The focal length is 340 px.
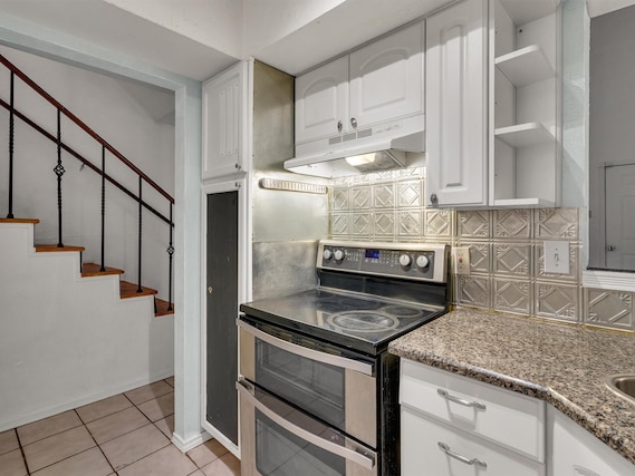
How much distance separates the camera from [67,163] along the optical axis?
2.98 m

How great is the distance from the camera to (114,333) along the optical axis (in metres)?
2.64

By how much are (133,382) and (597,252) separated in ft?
10.3

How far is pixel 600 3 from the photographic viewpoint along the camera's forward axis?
4.30 feet

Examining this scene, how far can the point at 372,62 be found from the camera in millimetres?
1578

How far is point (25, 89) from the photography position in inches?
110

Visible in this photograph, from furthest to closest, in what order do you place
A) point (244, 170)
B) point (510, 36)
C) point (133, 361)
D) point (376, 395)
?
point (133, 361) → point (244, 170) → point (510, 36) → point (376, 395)

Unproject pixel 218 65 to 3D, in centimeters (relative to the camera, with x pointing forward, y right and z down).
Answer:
(180, -52, -91)

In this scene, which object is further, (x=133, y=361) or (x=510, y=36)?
(x=133, y=361)

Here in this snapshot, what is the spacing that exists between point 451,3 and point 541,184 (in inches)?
30.9

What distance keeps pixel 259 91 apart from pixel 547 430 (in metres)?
1.76

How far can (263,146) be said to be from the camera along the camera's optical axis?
1.78 metres

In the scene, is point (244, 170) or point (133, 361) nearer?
point (244, 170)

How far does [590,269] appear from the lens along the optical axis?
1.29m

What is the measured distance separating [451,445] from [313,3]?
5.54 feet

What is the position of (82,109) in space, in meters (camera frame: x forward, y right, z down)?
(3.09, -2.14, -1.17)

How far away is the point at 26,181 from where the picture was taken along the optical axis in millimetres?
2788

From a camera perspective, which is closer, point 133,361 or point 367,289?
point 367,289

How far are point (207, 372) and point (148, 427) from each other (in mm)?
652

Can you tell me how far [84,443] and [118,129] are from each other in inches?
105

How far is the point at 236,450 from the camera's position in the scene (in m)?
1.81

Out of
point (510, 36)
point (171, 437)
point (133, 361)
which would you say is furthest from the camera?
point (133, 361)

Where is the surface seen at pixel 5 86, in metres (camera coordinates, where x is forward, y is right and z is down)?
(2.69, -2.48, -1.20)
